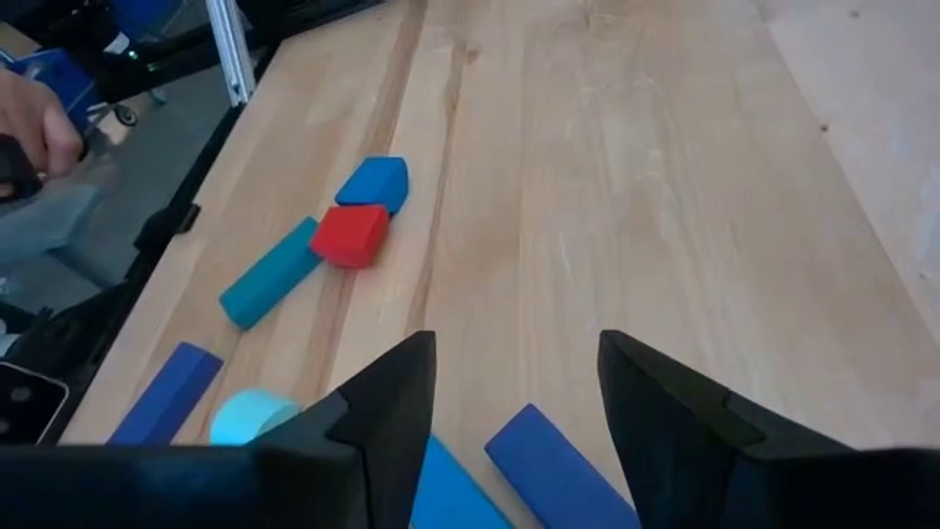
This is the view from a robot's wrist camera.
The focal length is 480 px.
If this photo were rotated 180 degrees, which would then sit nearer the top edge, the stubby blue block at x=162, y=410 or the red block at x=347, y=240? the stubby blue block
Assuming the lens faces south, is the stubby blue block at x=162, y=410 west or east of the red block at x=347, y=240? east
If the stubby blue block at x=162, y=410 were shoved sideways into the red block at x=347, y=240, which side of the stubby blue block at x=162, y=410 would take the hit, right or left, as the camera sees it? right
